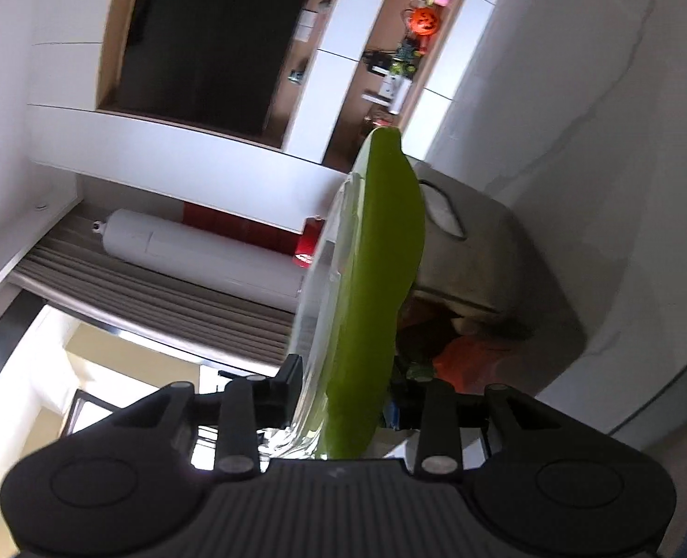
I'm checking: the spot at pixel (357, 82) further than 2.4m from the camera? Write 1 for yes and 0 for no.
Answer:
0
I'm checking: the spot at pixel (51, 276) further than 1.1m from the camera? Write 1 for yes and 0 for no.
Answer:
1
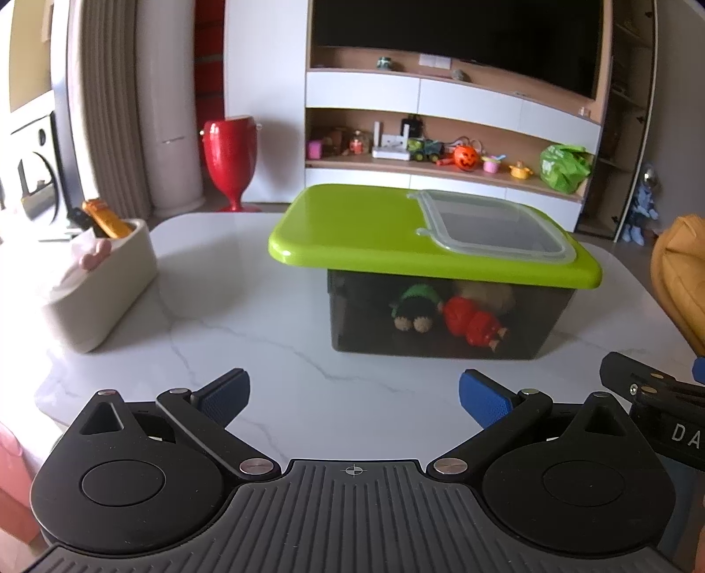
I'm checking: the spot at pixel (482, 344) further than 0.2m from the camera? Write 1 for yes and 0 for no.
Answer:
1
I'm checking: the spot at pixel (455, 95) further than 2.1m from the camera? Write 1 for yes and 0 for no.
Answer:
0
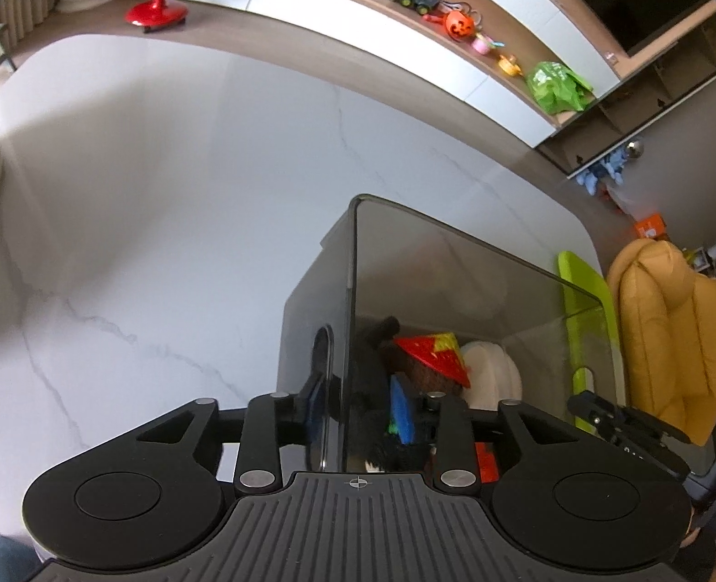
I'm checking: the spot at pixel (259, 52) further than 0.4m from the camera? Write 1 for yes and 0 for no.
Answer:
1
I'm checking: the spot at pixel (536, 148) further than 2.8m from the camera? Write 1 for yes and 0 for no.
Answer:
0
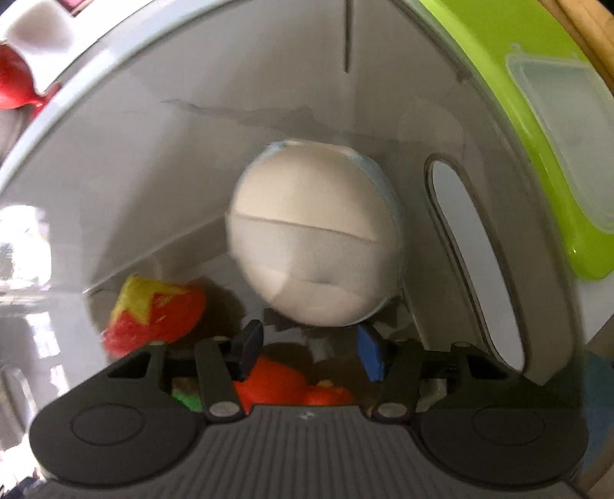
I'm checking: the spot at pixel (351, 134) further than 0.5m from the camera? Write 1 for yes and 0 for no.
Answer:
0
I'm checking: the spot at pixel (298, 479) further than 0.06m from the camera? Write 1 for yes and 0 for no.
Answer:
0
